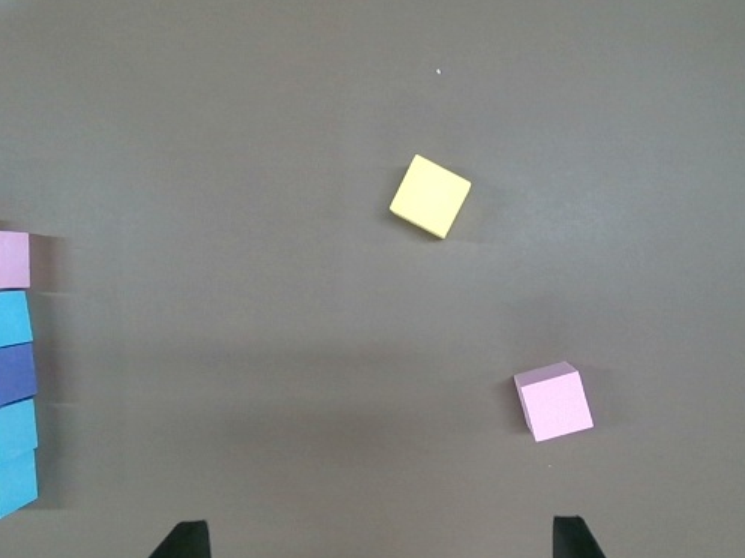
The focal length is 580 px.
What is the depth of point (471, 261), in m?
0.636
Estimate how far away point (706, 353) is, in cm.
63.2
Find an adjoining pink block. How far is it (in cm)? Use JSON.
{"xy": [552, 393], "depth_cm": 58.3}
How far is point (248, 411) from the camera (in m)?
0.664
